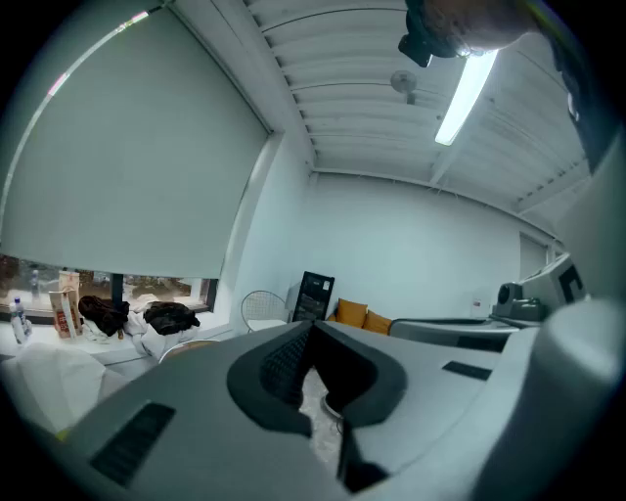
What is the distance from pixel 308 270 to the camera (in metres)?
2.246

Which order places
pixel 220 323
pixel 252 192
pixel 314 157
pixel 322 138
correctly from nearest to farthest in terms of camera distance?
pixel 220 323
pixel 252 192
pixel 322 138
pixel 314 157

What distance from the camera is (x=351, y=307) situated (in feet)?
6.192

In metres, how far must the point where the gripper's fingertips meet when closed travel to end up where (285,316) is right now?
2.292

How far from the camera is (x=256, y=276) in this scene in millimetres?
1611

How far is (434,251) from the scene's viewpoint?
1.826m

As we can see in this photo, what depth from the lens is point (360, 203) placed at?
2.203 meters

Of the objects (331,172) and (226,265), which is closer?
(226,265)

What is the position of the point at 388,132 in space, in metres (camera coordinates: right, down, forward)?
(0.940, -1.419, 1.391)

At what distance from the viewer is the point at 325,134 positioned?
5.677 feet

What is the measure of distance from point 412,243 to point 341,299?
1.330 metres

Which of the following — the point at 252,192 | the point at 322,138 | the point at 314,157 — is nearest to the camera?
the point at 252,192

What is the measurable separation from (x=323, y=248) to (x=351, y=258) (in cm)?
45.6

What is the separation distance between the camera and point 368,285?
200.3cm

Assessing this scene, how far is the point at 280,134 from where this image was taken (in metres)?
1.496

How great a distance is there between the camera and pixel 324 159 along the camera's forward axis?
2.270 m

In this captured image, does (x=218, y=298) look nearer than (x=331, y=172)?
Yes

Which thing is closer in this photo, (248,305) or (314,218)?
(248,305)

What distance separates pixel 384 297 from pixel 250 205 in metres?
2.073

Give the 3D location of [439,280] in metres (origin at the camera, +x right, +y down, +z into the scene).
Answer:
(1.889, 0.456, 1.747)

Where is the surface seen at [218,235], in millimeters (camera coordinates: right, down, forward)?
(-871, -133, 1256)

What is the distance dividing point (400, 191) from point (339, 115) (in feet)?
4.744

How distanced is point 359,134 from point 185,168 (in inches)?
76.58

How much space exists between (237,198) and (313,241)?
1.279 metres

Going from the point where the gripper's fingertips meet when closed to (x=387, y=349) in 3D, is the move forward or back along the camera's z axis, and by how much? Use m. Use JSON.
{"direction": "back", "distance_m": 0.048}

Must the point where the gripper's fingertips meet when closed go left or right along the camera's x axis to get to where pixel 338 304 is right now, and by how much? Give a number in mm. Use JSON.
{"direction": "right", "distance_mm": 376}

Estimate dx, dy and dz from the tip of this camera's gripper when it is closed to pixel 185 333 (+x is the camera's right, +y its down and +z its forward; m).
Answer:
(-0.936, 0.566, 0.695)
